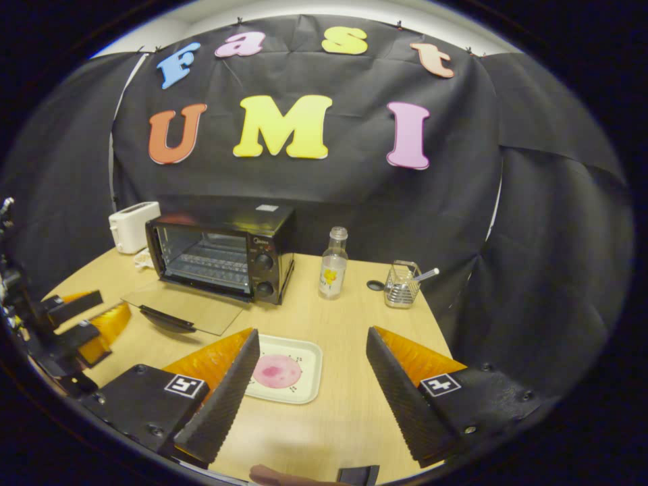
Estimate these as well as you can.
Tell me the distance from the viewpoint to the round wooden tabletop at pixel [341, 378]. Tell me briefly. Maybe 12.4 inches.
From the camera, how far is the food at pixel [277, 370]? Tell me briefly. Estimated at 12.2 inches.
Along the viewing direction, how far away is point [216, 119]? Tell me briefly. 26.0 inches from the camera.
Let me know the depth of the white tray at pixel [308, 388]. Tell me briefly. Maybe 11.2 inches.
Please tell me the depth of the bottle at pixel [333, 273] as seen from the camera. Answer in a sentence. I'd say 20.5 inches.
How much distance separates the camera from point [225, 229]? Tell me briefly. Roughly 16.6 inches from the viewpoint.
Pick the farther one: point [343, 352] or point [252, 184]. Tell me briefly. Probably point [252, 184].
